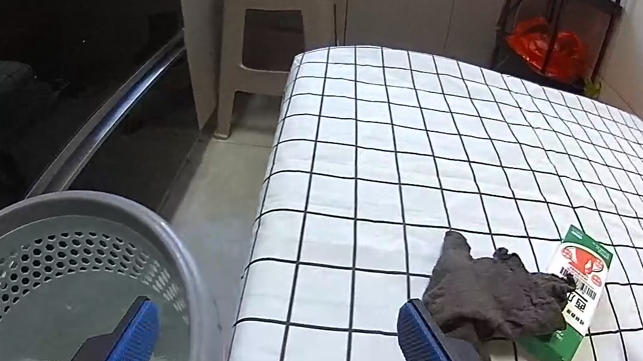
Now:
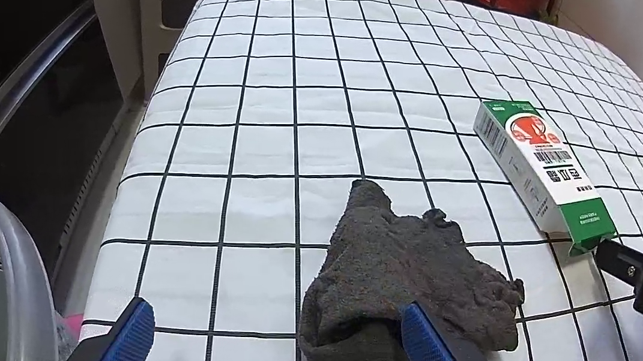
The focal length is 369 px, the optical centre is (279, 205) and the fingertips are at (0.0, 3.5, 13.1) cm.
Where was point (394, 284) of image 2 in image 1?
[478, 298]
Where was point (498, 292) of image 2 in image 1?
[550, 289]
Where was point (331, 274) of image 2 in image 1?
[436, 292]
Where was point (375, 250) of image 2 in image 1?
[464, 277]
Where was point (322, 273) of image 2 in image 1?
[428, 292]
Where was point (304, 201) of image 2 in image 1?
[410, 242]
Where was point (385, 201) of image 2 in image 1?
[467, 247]
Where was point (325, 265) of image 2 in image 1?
[429, 288]
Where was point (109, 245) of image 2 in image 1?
[263, 262]
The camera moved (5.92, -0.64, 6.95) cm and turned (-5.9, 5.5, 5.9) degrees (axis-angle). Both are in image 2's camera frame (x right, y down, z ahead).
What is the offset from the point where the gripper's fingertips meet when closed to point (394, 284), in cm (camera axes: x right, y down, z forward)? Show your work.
Match in image 1: (478, 298)
Lens distortion: too large to triangulate
Depth ≈ 13.0 cm
Right of the camera ≈ 4.3 cm
Down from the camera ≈ 3.0 cm
From the fingertips = (right, down, depth) - fingertips = (4.3, 3.0, 13.0) - (0.0, 3.5, 13.1) = (4.3, -0.5, -0.1) cm
Would closing now pinch that exact spot? maybe
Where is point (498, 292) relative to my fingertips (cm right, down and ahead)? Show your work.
Match in image 1: (550, 289)
Lens distortion: too large to triangulate
Depth ≈ 13.7 cm
Right of the camera ≈ 9.5 cm
Down from the camera ≈ 3.8 cm
From the fingertips = (right, down, depth) - fingertips = (9.5, 3.8, 13.7) - (0.0, 3.5, 13.1) = (9.5, 0.3, 0.6) cm
Would closing now pinch that exact spot? no
